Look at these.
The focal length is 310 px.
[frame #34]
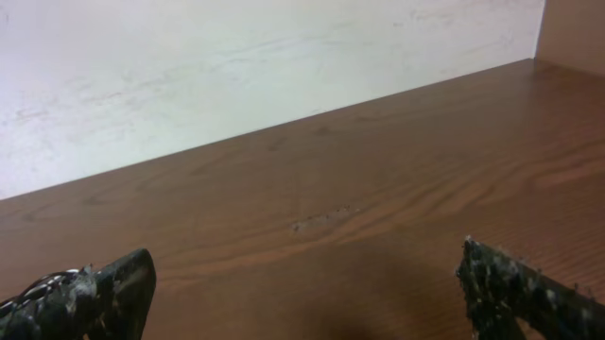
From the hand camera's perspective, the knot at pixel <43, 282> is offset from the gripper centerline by 18.8 cm down.
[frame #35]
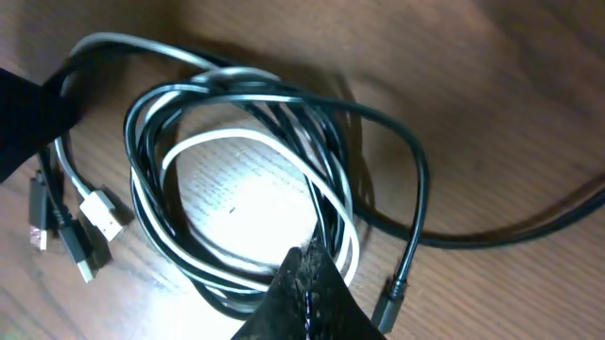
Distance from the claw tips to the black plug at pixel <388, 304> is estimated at 7.0 cm.
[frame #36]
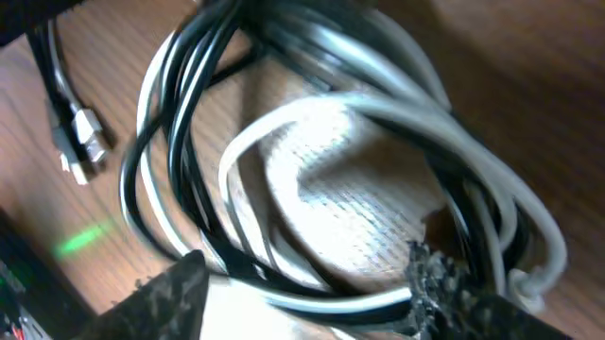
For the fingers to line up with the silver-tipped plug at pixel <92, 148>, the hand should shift 11.6 cm to the left.
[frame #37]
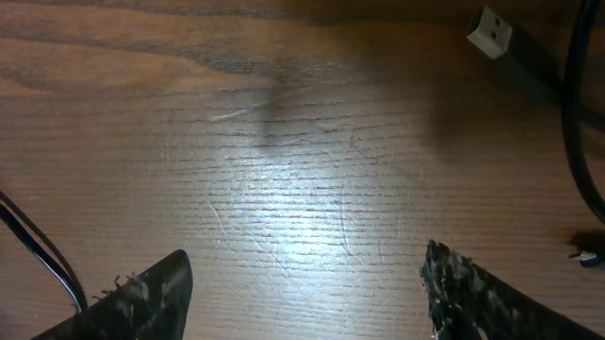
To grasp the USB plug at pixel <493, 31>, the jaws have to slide right.
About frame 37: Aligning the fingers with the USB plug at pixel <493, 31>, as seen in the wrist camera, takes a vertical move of 7.1 cm up.
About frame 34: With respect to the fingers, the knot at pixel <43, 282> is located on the left.
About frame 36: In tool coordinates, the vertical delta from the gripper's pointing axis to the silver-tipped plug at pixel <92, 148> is 1.1 cm up.
